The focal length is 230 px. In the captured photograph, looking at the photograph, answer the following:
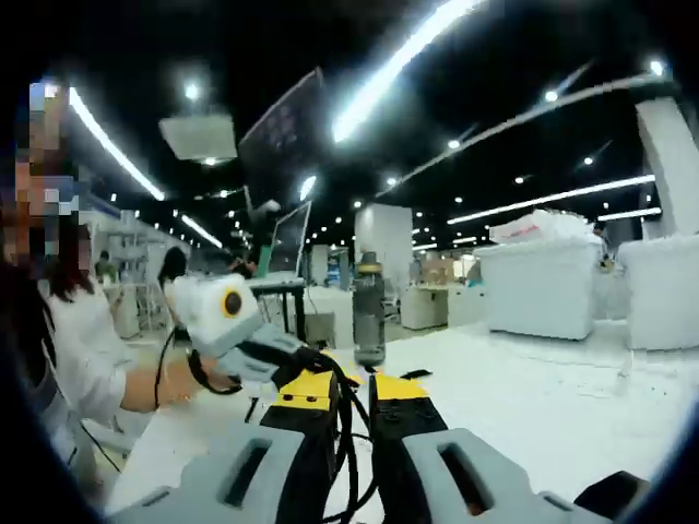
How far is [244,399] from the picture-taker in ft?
0.943

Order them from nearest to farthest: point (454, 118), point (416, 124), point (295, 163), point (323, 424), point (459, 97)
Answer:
1. point (323, 424)
2. point (295, 163)
3. point (459, 97)
4. point (454, 118)
5. point (416, 124)

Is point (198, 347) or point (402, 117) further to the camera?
point (402, 117)

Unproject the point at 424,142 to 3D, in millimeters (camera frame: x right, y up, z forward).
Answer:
(991, 1882, 3162)

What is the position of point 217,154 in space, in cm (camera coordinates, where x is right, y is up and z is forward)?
(-196.1, 148.9, 246.7)

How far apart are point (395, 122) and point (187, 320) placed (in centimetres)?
333.8

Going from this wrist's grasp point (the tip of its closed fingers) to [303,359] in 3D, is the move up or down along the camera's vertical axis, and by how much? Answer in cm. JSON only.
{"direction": "down", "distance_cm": 3.5}

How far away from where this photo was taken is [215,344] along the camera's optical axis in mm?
175

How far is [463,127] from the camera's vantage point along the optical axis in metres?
2.623

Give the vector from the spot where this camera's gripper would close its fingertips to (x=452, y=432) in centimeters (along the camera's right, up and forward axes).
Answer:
(1.6, 0.5, -7.7)

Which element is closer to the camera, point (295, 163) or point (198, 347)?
point (198, 347)

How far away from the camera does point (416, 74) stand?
6.019 ft

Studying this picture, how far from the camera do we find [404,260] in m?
5.326

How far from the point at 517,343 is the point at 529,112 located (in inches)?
108.22

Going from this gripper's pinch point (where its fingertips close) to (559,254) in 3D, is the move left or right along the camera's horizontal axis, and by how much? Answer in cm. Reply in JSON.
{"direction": "right", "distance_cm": 49.5}

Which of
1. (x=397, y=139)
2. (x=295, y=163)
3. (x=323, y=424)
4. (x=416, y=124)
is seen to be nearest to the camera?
(x=323, y=424)

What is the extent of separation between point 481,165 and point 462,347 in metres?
4.109

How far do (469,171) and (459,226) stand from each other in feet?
6.667

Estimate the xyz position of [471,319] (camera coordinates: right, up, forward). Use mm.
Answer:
(1403, -718, 2638)

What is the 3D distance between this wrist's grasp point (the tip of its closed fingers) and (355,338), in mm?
381

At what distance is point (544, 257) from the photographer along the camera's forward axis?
47.0 cm

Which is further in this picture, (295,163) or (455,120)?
(455,120)

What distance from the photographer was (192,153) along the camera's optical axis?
2.263 meters

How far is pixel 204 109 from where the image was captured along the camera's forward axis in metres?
1.710

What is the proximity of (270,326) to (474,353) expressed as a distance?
0.481 meters

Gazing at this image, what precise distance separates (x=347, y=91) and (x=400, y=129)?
1.103 meters

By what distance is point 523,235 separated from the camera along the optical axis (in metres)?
0.563
